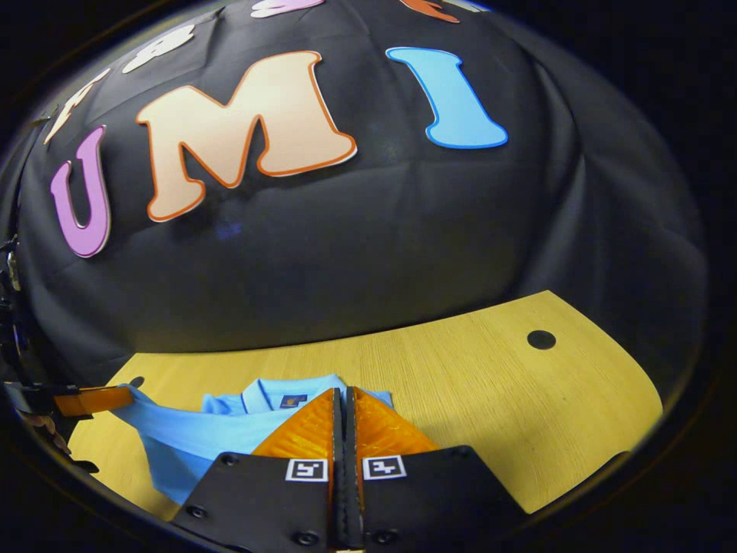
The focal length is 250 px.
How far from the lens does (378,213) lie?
1.180 ft

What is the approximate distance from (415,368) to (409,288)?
0.509 ft

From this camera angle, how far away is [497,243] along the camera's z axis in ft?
1.382

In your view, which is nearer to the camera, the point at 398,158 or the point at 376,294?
the point at 398,158

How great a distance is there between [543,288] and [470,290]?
25.0 cm

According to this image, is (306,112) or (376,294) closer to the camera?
(306,112)

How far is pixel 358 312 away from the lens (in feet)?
1.412

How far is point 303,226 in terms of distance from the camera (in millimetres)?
348

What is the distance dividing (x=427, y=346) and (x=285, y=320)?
0.837ft

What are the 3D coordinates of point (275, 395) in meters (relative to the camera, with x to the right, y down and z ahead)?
(-0.140, 0.209, 0.318)

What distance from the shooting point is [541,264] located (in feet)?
1.567

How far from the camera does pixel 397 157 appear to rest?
1.083 feet

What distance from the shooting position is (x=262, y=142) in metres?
0.281

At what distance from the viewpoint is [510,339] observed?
366mm

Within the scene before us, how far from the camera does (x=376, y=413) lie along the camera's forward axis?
0.338 feet

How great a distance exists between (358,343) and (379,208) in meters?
0.267

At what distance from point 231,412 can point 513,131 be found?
74.7 centimetres

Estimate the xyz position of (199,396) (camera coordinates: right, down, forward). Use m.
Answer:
(-0.292, 0.243, 0.307)

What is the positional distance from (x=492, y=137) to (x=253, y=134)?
40.0 cm

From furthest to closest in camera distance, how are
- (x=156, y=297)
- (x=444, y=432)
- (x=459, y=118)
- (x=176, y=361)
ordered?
(x=176, y=361), (x=156, y=297), (x=459, y=118), (x=444, y=432)

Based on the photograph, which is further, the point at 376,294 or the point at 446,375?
the point at 376,294

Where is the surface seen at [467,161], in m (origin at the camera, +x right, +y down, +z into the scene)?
(0.171, -0.217, 0.347)

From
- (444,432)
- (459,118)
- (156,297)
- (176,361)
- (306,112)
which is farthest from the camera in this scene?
(176,361)
